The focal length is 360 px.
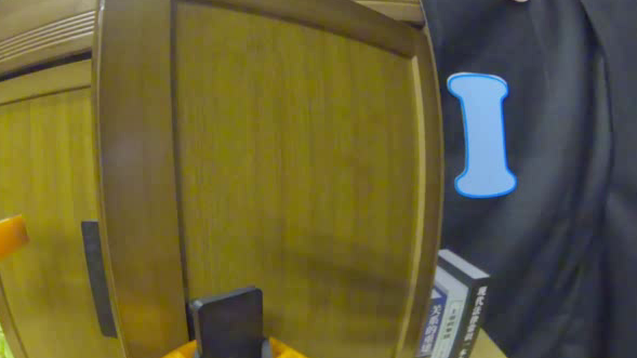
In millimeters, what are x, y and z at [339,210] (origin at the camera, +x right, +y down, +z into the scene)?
(14, 24, 234)

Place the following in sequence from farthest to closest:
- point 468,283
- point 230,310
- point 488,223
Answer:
point 488,223 → point 468,283 → point 230,310

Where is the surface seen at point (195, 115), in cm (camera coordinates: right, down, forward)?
(-6.2, -3.8, 16.7)

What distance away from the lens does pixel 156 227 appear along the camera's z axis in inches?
5.95

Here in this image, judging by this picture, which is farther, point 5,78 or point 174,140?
point 5,78

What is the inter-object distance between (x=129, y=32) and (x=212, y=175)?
0.10m

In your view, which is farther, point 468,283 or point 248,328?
point 468,283

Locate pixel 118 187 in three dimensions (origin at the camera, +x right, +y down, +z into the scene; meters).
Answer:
(-0.091, 0.004, 0.139)

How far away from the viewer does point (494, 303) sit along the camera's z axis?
2.454 feet

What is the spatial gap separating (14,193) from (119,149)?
0.24 metres

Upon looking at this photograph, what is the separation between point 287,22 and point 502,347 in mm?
994

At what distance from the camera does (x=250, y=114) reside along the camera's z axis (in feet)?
0.62

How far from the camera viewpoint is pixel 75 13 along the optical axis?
250mm

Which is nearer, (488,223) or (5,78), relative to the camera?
(5,78)

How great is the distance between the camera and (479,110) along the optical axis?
0.72 m

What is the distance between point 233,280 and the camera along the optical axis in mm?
178

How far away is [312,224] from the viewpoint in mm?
219

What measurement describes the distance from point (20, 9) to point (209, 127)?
1.123ft

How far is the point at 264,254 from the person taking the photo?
0.19 meters

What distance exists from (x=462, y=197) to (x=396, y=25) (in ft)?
1.90

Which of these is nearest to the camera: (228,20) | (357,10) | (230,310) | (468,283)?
(230,310)

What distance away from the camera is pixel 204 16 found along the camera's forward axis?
167 mm

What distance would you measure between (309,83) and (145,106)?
10.7cm
